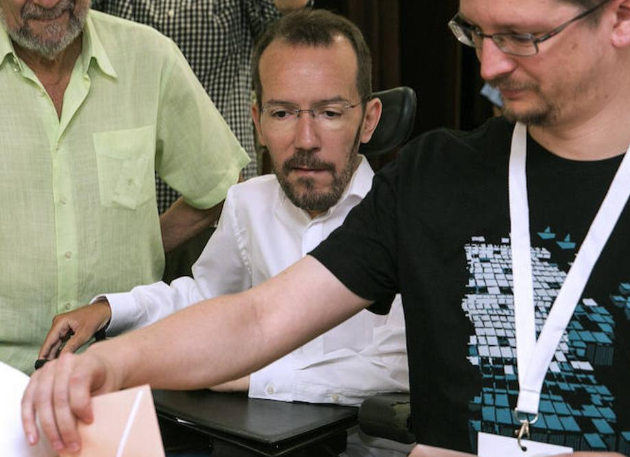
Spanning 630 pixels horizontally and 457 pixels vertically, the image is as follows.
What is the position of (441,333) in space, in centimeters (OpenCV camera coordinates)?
(19, 16, 144)

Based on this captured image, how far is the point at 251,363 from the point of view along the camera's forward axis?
1.46 meters

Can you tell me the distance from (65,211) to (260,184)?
1.51 feet

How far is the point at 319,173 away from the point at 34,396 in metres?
1.10

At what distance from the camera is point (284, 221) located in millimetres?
2222

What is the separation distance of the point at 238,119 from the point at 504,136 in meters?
2.11

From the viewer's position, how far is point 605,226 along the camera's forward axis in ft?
4.35

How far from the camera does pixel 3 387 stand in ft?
3.99

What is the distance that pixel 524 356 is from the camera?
4.36 ft

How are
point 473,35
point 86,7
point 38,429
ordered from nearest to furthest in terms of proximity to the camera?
point 38,429 < point 473,35 < point 86,7

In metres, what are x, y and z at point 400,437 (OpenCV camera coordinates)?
(0.14, 0.35, 1.63)

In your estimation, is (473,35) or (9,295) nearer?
(473,35)

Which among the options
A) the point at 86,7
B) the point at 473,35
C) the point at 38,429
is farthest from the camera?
the point at 86,7

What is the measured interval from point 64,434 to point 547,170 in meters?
0.77

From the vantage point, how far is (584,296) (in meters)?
1.33

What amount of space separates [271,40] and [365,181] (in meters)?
0.40

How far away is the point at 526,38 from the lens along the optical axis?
4.30 feet

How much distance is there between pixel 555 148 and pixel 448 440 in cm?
46

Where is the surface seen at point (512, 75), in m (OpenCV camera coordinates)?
(0.27, -0.21, 1.35)

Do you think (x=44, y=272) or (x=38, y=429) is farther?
(x=44, y=272)

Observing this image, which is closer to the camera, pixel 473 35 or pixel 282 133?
pixel 473 35

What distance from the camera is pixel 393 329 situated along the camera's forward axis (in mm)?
2004

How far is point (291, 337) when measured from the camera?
148cm
